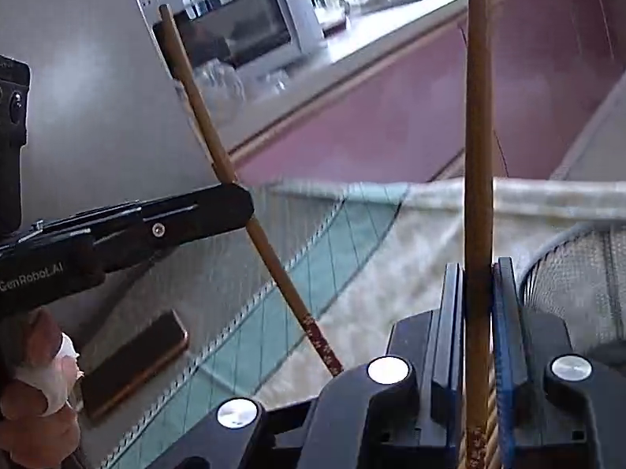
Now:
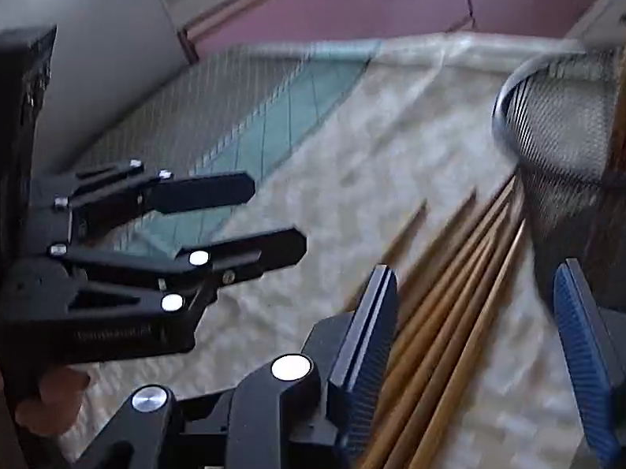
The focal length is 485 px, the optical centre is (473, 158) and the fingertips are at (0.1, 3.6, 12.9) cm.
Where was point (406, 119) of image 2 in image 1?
[439, 264]
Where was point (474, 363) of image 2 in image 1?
out of view
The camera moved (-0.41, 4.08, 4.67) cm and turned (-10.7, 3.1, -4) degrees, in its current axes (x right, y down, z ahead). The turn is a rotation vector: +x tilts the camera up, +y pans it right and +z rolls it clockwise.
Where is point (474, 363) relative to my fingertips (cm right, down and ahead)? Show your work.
In image 1: out of view, so can't triangulate
Depth ≈ 19.8 cm
Right of the camera ≈ 0.1 cm
Down from the camera ≈ 9.0 cm
Offset = (right, down, depth) - fingertips = (0.1, 9.0, 19.8) - (0.1, 3.6, 12.9) = (0.0, 5.4, 6.9) cm
Between the fingers? no
